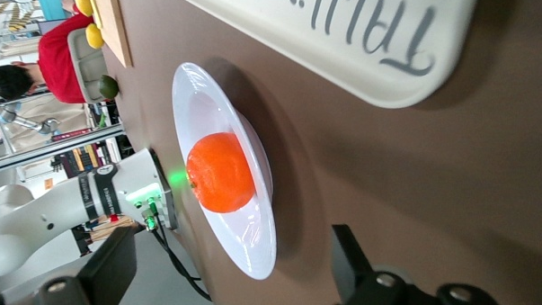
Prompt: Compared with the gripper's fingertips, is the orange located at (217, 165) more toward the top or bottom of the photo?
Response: top

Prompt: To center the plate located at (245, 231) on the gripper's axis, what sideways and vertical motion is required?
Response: right 2 millimetres, then down 91 millimetres

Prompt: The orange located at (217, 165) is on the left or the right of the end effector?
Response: left

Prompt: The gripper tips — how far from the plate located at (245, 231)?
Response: 202 millimetres

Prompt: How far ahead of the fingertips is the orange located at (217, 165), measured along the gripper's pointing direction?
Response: 137 millimetres

